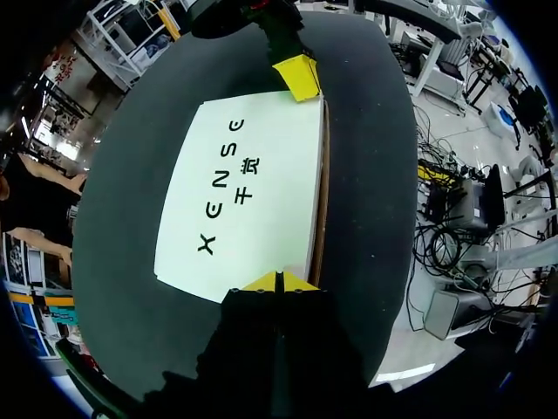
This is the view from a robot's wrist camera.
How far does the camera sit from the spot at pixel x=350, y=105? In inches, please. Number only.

8

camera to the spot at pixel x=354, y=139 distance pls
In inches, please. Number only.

7

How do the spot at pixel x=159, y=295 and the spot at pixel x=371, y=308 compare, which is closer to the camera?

spot at pixel x=371, y=308

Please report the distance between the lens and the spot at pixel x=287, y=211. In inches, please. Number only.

5

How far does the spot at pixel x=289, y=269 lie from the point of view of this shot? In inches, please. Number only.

4

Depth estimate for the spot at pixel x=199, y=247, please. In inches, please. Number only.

5

